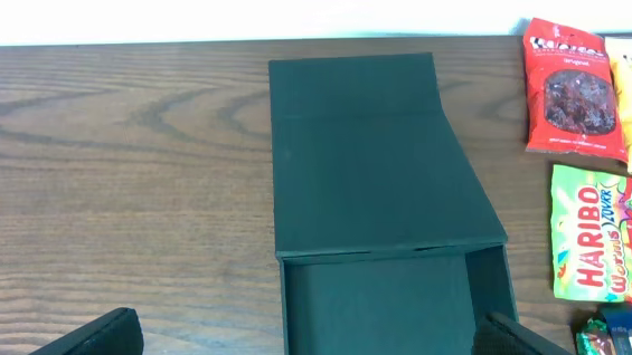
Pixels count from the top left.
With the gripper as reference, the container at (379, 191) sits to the right.
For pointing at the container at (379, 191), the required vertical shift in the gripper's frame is down.
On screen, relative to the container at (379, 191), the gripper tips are lower.
